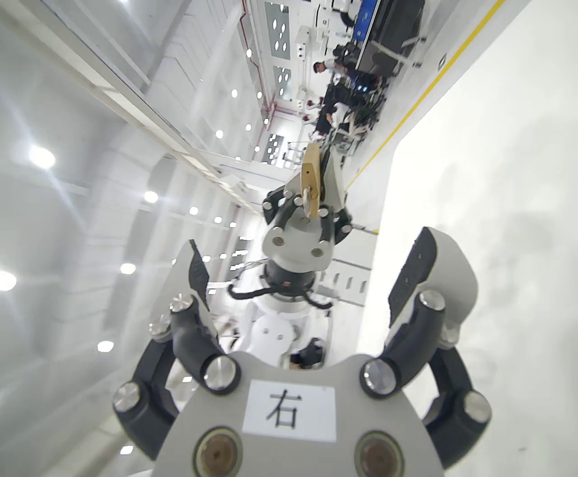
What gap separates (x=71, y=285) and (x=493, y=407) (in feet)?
13.01

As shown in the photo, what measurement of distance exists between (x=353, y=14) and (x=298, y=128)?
292.6cm

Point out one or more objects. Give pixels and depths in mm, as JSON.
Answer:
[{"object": "small brass rectangular metal padlock", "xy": [310, 173], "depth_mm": 151}]

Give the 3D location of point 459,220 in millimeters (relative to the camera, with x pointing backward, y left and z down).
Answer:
(-262, -202, -4)

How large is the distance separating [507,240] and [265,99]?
674.6 cm

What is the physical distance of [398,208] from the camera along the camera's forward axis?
1.436ft

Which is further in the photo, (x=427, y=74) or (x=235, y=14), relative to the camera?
(x=235, y=14)

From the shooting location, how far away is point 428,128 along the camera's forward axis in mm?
395

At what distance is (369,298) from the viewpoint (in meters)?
0.47

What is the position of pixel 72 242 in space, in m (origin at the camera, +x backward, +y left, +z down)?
(-2.473, 2.807, 0.238)

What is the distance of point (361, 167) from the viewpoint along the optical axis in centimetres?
420.1

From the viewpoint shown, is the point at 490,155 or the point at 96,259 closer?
the point at 490,155

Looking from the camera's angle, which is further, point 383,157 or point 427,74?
point 383,157

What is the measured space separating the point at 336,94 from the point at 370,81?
624 millimetres

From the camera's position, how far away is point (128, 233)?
321.9 centimetres

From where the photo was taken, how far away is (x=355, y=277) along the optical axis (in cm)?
215.9

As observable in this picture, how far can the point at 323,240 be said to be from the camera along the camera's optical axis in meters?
0.19

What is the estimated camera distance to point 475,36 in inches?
56.86
